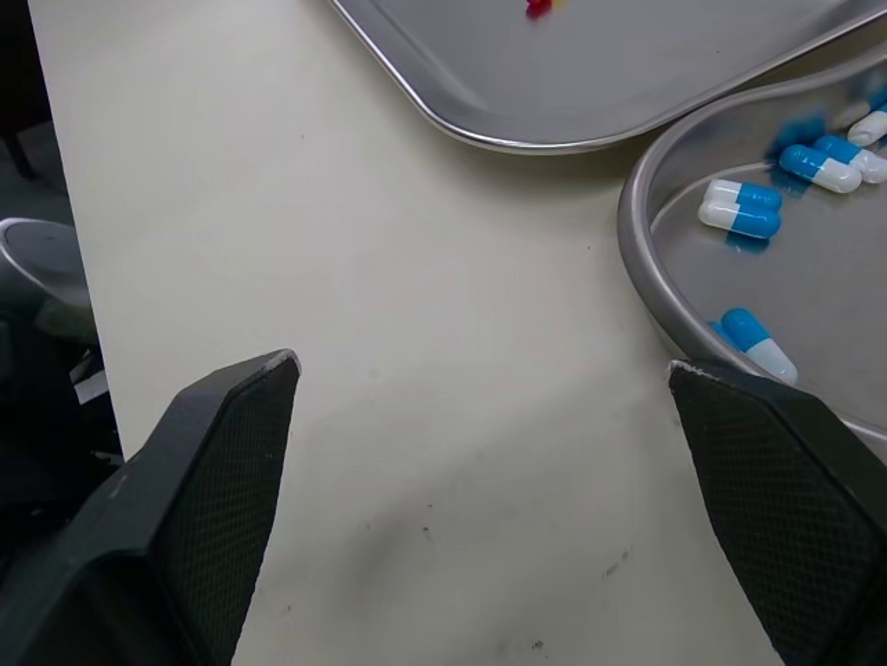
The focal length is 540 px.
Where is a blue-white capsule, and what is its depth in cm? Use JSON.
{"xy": [811, 165], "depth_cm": 14.6}
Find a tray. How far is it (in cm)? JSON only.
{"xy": [466, 82], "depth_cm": 20.2}
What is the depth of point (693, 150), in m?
0.142
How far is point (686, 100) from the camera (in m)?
0.142
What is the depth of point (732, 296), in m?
0.134
